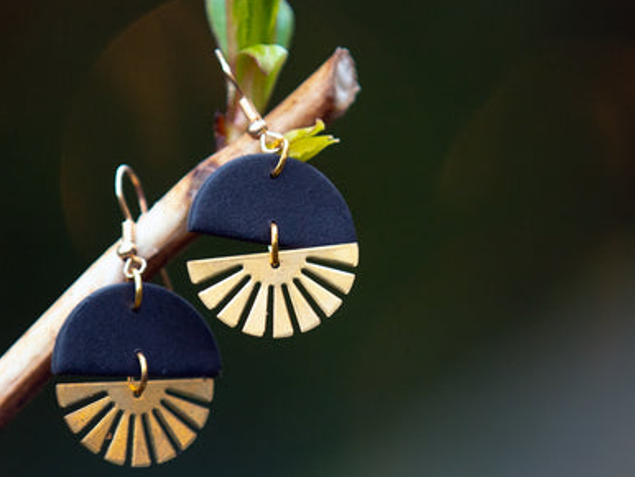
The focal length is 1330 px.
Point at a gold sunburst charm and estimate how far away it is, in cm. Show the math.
Location: (277, 287)
Endpoints: (198, 295), (352, 280)
Span in pixels = √((352 - 198)² + (295 - 280)²) = 155 px
Real span ≈ 2.5 cm
Depth = focal length · real span / span in pixels = 1330 · 2.5 / 155 = 21.5 cm
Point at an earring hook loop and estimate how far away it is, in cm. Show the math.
Location: (130, 229)
Endpoints: (124, 165), (140, 305)
Span in pixels = √((140 - 124)² + (305 - 165)²) = 141 px
Real span ≈ 2.4 cm
Depth = focal length · real span / span in pixels = 1330 · 2.4 / 141 = 22.6 cm
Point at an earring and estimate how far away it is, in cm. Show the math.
Location: (137, 362)
Endpoints: (127, 165), (140, 464)
Span in pixels = √((140 - 127)² + (464 - 165)²) = 299 px
Real span ≈ 5.0 cm
Depth = focal length · real span / span in pixels = 1330 · 5.0 / 299 = 22.2 cm
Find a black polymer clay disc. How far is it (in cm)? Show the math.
Location: (132, 333)
Endpoints: (58, 336), (213, 338)
Span in pixels = √((213 - 58)² + (338 - 336)²) = 155 px
Real span ≈ 2.6 cm
Depth = focal length · real span / span in pixels = 1330 · 2.6 / 155 = 22.3 cm
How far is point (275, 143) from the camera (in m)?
0.225
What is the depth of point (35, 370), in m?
0.224
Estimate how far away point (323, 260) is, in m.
0.223
